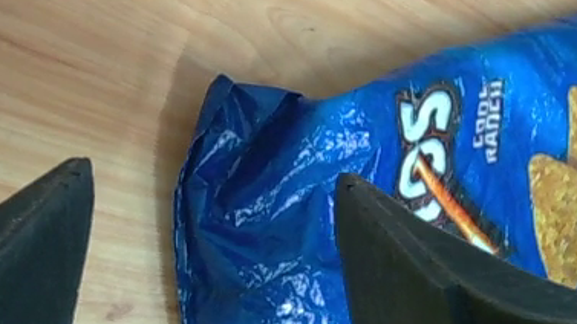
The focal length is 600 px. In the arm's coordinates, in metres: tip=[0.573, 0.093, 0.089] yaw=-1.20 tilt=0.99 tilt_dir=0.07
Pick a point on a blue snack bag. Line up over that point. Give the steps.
Blue snack bag: pixel (522, 130)
Where the gripper would land: (136, 164)
Error right in the image ≈ 0.158 m
Error up in the image ≈ 0.015 m
Image right, in the arm's axes = (cos(yaw), sin(yaw)) = (cos(-1.20), sin(-1.20)) = (0.362, -0.932)
Image up, in the arm's axes = (-sin(yaw), cos(yaw)) = (0.932, 0.362)
Move = error right × image right + error up × image up = 0.158 × (0.362, -0.932) + 0.015 × (0.932, 0.362) = (0.071, -0.142) m
Target = tip + move = (0.573, 0.093) + (0.071, -0.142) = (0.644, -0.049) m
Distance to move = √(0.071² + (-0.142)²) = 0.159 m
Lined up to begin with (within 0.02 m)? 0.159 ≥ 0.02, so no
